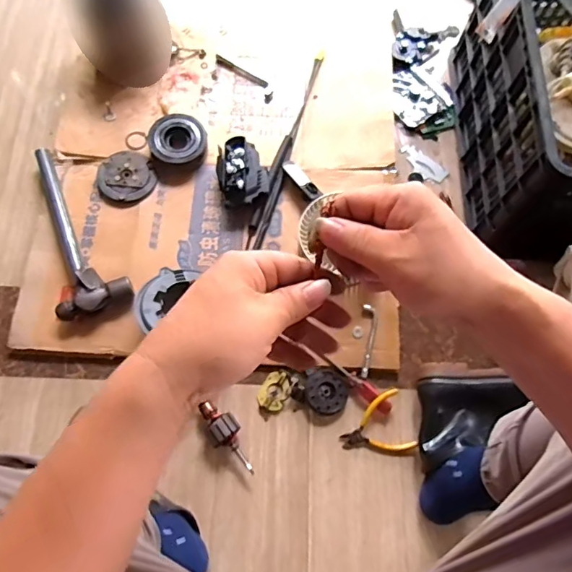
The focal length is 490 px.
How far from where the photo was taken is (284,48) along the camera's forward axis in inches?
40.11

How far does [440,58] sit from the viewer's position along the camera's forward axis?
103.1 centimetres

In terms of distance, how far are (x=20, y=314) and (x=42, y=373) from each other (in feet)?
0.344

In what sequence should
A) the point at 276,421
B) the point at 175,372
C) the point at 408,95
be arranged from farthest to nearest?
the point at 408,95 > the point at 276,421 > the point at 175,372

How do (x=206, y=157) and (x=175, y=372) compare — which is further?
(x=206, y=157)

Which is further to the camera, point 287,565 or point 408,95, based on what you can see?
point 408,95

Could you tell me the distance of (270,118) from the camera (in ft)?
3.166

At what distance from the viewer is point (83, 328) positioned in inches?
31.57

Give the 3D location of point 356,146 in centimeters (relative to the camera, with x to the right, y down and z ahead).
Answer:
(13.3, -26.2, 92.9)

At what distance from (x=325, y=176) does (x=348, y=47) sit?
30.8cm

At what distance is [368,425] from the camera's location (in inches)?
30.72

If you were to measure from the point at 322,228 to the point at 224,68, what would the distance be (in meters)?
0.814

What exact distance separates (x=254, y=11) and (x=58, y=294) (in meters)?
0.719

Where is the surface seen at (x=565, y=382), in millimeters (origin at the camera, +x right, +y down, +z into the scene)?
(168, 58, 295)

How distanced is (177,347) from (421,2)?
1.110m

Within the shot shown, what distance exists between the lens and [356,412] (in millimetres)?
788

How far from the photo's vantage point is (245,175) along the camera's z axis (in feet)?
2.808

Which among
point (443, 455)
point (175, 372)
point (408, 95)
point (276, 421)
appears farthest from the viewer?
point (408, 95)

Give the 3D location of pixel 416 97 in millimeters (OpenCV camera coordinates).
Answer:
(261, -378, 985)

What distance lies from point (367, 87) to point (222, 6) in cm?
38.2

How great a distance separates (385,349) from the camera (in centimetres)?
81.6

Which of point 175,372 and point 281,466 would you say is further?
point 281,466

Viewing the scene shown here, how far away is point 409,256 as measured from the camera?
28.8 centimetres
